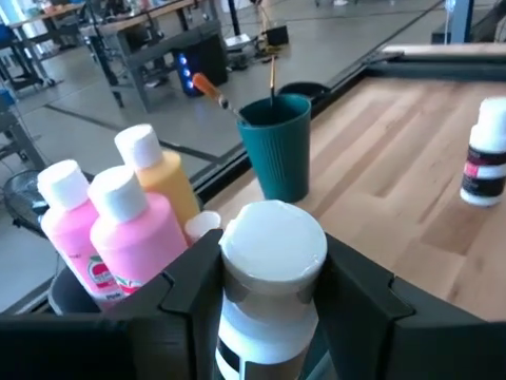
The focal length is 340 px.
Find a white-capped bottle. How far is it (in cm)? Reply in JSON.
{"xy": [492, 141], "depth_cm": 29.0}
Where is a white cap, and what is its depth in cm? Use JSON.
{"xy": [118, 196], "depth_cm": 18.0}
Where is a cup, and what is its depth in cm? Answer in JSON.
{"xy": [274, 136], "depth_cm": 33.6}
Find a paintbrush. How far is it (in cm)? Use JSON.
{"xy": [202, 83], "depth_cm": 32.8}
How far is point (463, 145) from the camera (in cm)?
41.4
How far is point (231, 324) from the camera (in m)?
0.095
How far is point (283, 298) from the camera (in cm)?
8.5
